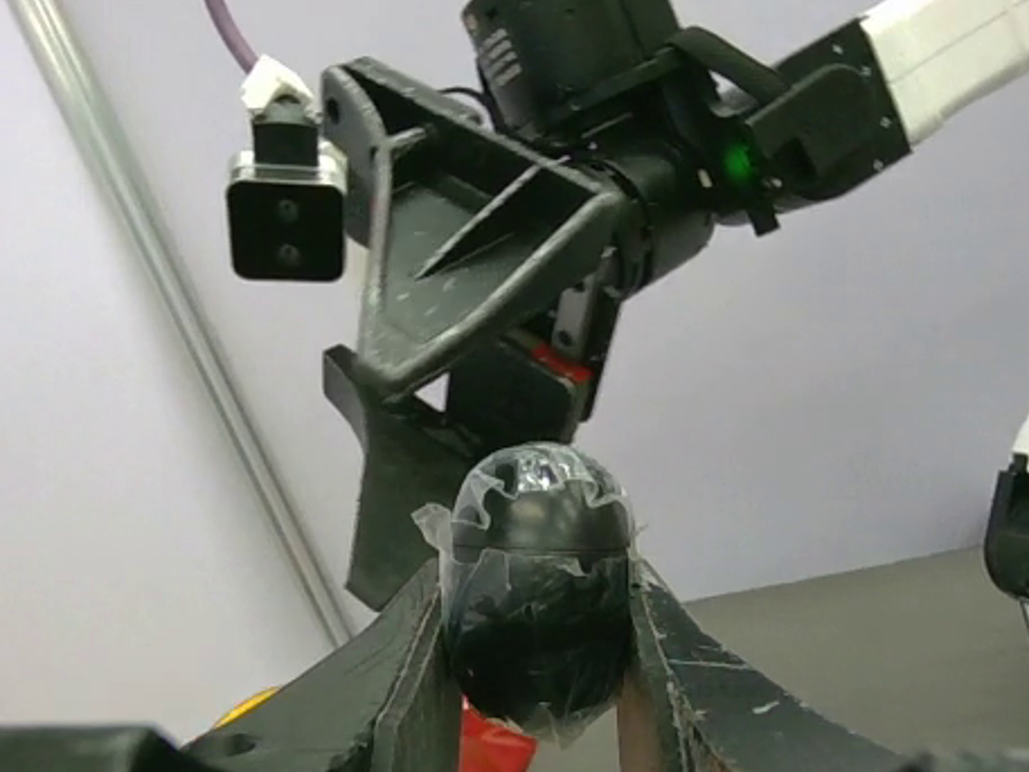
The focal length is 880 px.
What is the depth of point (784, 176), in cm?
32.2
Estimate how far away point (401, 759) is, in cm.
7.7
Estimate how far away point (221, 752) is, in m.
0.069
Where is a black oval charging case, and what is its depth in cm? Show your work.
Pixel: (539, 575)
Edges: (532, 444), (532, 734)
Span in pixels = 734 - 444 = 290 px
Actual span ≈ 3.8 cm
Distance from the camera = focal length * actual span / span in pixels = 880 * 3.8 / 290 = 11.5 cm
